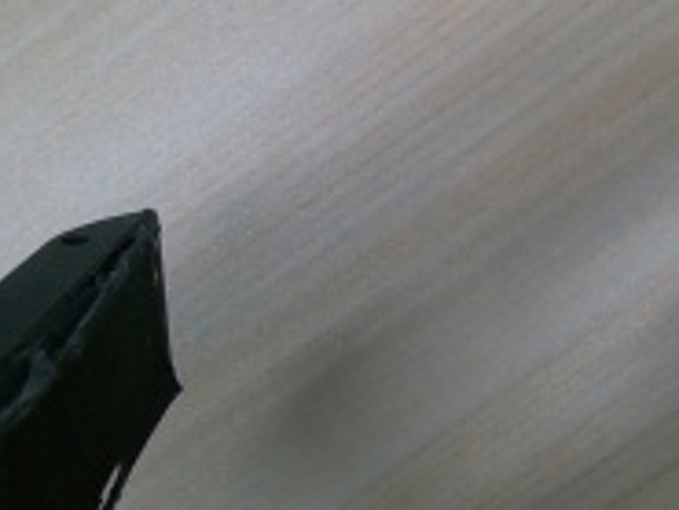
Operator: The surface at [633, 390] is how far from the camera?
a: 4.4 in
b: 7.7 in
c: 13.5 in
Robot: a: 4.4 in
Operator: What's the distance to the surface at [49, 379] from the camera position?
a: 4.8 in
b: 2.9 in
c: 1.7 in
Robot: b: 2.9 in
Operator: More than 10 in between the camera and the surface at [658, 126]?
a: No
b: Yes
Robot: a: No
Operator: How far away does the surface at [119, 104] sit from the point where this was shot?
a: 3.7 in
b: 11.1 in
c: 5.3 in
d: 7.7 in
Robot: c: 5.3 in
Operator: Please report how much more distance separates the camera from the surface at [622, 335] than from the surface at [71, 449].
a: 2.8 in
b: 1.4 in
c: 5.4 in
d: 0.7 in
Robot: b: 1.4 in
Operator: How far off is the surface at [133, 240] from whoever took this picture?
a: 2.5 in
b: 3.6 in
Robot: b: 3.6 in
